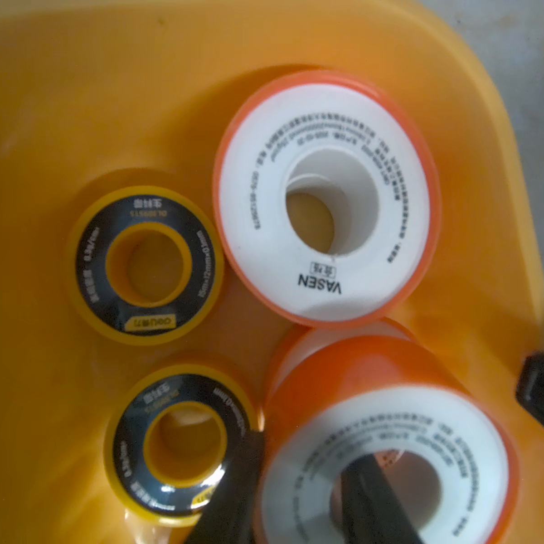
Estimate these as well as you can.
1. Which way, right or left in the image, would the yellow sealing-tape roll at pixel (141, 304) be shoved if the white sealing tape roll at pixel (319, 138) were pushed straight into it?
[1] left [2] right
[1] left
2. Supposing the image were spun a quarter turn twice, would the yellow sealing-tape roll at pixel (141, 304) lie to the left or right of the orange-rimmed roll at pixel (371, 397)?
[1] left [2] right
[2] right
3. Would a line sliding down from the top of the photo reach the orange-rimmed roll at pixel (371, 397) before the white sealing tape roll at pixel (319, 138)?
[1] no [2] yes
[1] no
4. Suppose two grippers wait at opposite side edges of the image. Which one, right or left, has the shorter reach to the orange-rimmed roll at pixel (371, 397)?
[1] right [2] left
[1] right
